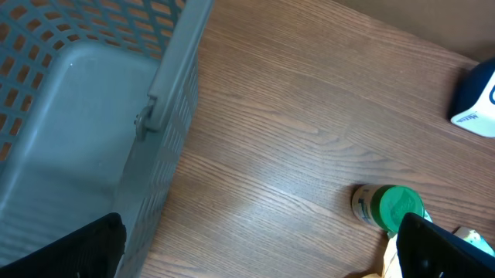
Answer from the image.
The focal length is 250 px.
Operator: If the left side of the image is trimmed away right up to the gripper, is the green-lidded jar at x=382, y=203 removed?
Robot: No.
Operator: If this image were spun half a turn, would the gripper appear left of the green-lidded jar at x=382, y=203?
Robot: No.
